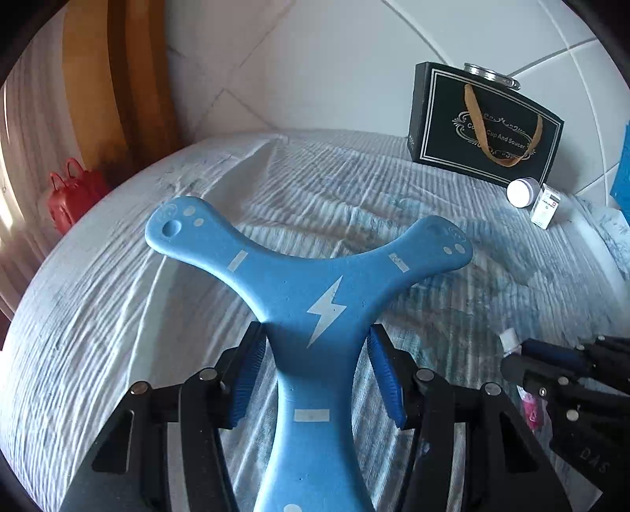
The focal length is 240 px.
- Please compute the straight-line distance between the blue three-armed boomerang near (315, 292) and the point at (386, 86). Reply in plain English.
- It's about 41.4 cm.
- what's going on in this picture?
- a black gripper is holding a blue y-shaped object above a surface covered with a wrinkled pale cloth, with a few items like a dark paper bag and a small white bottle further back.
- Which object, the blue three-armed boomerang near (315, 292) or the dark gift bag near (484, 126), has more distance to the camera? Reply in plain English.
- That's the dark gift bag.
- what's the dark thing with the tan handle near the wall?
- a gift bag
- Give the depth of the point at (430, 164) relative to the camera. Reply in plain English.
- 28.4 cm, roughly.
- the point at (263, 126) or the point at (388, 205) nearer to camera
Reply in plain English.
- Going with the point at (388, 205).
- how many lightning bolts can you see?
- just one
